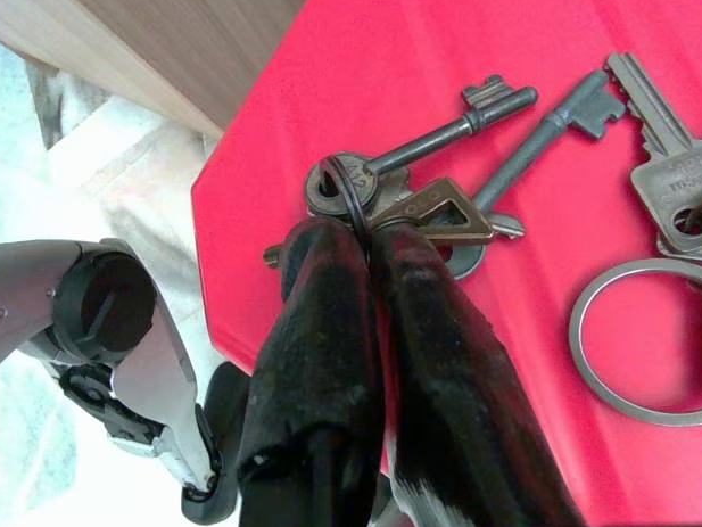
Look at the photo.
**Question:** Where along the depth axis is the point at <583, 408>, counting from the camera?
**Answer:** 102mm.

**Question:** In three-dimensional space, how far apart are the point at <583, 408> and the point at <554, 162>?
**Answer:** 59mm.

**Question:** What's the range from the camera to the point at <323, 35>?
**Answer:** 148mm.

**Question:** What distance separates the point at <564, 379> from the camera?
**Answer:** 104mm.

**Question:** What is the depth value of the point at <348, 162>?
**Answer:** 119mm.

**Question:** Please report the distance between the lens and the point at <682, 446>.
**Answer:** 95mm.

